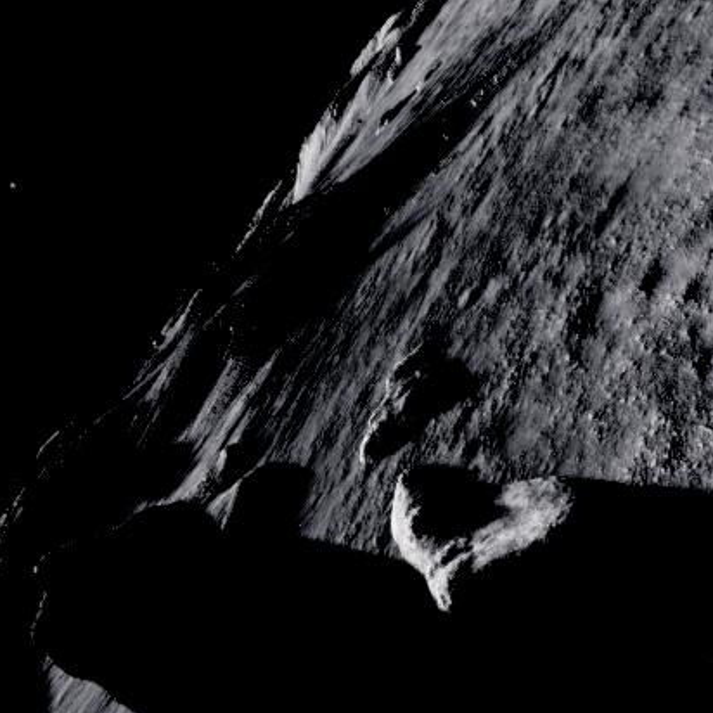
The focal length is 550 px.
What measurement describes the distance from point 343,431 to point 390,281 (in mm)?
6216

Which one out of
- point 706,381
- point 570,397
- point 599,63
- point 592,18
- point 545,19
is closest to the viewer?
point 706,381

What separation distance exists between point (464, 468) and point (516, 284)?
4097mm

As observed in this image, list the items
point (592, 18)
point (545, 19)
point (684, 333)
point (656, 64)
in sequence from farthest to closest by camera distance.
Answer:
point (545, 19) → point (592, 18) → point (656, 64) → point (684, 333)

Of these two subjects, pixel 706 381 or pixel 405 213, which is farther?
pixel 405 213

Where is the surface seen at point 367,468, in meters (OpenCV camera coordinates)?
(0.23, 2.16, 10.51)

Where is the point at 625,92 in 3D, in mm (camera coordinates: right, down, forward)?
(5747, -5581, 11978)

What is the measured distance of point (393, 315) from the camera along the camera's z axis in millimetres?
14937

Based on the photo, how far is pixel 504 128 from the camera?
17.6 meters

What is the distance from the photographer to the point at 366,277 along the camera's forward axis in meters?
19.3

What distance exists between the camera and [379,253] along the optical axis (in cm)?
1978

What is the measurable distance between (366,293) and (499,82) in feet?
35.0

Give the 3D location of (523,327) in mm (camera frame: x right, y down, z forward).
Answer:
(2840, -461, 9343)

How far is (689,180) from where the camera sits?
27.0 ft

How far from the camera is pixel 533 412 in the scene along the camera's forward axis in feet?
25.3

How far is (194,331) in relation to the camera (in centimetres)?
3295

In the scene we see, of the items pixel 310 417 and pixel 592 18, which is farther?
pixel 592 18

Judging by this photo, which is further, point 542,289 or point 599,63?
point 599,63

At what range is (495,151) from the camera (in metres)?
16.8

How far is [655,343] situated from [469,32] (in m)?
57.6

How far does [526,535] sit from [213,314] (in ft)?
94.5

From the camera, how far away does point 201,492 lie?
57.5 feet

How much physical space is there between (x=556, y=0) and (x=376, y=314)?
710 inches
